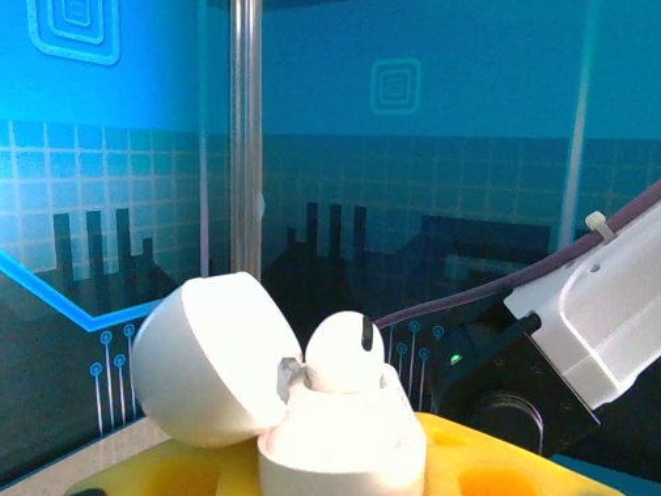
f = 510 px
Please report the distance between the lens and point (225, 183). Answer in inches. 33.2 in
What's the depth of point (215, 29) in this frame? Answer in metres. 0.785 m
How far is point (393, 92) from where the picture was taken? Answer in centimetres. 71.9 cm
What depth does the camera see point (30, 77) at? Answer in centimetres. 56.5 cm
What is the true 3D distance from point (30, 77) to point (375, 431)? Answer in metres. 0.641 m
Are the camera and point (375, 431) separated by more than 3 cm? yes
